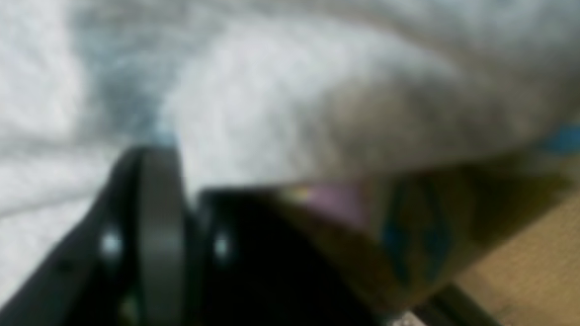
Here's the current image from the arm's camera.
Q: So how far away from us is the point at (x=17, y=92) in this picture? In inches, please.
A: 4.5 inches
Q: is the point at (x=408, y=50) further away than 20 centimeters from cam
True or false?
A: False
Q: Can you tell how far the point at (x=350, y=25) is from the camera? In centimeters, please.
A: 9.7 centimeters
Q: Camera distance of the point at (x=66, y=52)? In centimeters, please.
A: 10.7 centimeters
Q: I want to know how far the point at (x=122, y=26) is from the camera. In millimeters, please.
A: 107 millimeters
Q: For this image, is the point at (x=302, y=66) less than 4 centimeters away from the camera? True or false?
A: False
